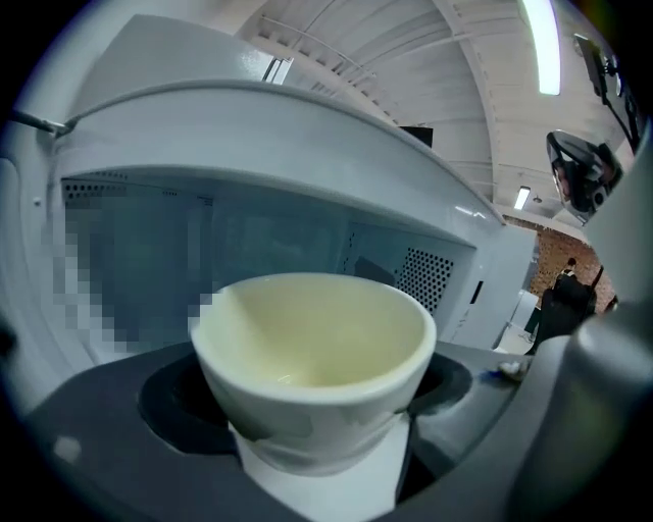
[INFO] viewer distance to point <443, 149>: 2.18 metres
